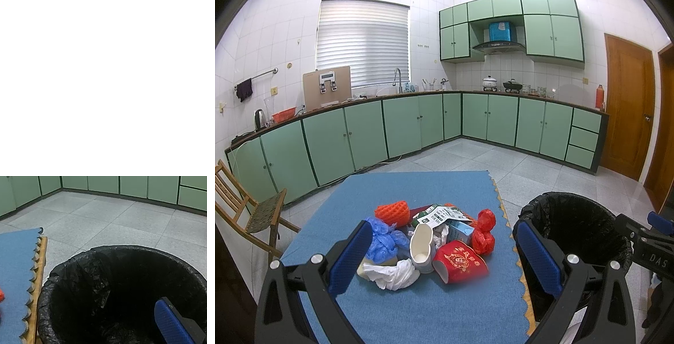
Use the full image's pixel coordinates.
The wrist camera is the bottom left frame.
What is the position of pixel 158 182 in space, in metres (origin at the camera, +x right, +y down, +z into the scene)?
(0.633, -0.841, 1.961)

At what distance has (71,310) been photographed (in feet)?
1.321

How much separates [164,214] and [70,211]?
3.329ft

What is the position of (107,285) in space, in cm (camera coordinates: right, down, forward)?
(1.2, 6.4, 48.0)

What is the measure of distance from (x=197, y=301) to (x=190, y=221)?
1.642 meters

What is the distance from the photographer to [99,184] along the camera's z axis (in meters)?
2.346

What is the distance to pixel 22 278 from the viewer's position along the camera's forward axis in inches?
15.86

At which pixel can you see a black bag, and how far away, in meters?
[127, 312], 0.520 meters

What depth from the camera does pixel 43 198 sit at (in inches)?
95.79

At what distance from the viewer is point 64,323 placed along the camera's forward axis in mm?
360

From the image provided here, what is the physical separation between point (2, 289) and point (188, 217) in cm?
193.2

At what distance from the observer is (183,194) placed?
1882mm

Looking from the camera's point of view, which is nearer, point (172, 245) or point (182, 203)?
point (172, 245)

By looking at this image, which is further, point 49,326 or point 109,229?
point 109,229

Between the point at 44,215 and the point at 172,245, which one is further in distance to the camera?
the point at 44,215

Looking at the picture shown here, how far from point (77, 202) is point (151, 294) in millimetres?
1984

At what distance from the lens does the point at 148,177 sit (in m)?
1.980

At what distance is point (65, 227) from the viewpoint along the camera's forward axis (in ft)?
5.659
